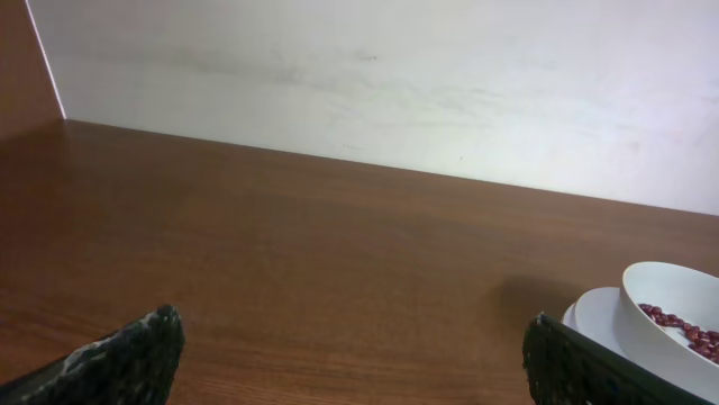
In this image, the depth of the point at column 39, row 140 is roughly 21.8 in.
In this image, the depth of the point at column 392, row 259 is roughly 15.9 in.
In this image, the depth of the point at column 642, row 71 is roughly 20.8 in.
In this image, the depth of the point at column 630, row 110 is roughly 21.9 in.
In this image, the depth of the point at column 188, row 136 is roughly 25.1 in.
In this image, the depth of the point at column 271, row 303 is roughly 12.8 in.
